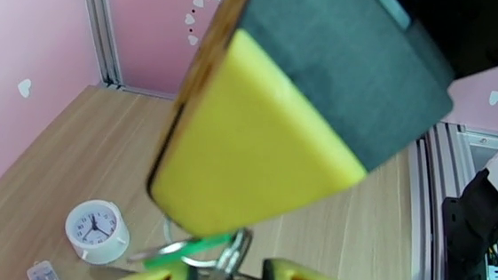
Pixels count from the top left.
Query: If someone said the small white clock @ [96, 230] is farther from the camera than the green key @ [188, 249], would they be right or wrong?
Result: right
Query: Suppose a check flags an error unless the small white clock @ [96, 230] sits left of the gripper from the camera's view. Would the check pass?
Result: yes
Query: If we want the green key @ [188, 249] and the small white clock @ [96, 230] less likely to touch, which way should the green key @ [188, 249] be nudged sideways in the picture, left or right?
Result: right
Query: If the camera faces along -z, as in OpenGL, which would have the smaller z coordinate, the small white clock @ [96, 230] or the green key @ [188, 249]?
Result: the small white clock
